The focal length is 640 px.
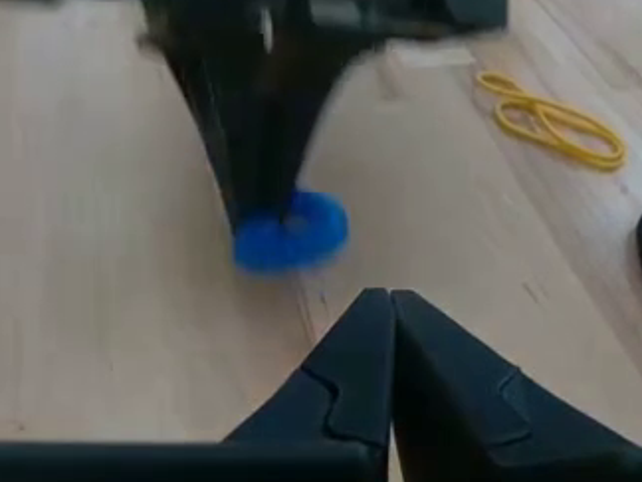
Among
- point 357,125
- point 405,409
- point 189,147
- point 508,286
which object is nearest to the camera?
point 405,409

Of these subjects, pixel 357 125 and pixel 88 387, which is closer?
pixel 88 387

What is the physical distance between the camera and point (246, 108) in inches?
7.92

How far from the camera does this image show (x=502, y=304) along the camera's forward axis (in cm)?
23.7

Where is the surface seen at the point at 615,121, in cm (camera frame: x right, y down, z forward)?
(15.2, -6.1, 32.1)

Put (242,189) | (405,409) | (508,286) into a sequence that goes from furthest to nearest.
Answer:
(508,286) > (242,189) > (405,409)

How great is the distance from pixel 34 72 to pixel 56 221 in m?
0.093

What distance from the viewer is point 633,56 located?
36.7cm

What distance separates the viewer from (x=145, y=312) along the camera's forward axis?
216 millimetres

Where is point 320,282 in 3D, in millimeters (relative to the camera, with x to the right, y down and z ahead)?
(0, 15, 232)

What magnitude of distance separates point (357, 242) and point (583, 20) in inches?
9.79

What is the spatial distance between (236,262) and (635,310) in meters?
0.152

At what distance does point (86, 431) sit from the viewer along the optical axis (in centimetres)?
18.9

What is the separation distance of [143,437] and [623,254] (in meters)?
0.196

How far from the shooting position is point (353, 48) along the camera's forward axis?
0.194 metres

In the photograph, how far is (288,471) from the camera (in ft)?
0.116

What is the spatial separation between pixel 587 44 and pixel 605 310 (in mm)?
199

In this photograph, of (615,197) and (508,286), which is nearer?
(508,286)

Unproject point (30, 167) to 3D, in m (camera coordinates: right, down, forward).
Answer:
(-0.113, -0.029, 0.251)

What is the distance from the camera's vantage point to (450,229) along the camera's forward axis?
25.8 centimetres

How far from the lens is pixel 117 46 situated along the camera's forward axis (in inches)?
12.12

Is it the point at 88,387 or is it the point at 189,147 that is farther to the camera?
the point at 189,147

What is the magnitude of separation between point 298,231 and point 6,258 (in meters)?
0.101
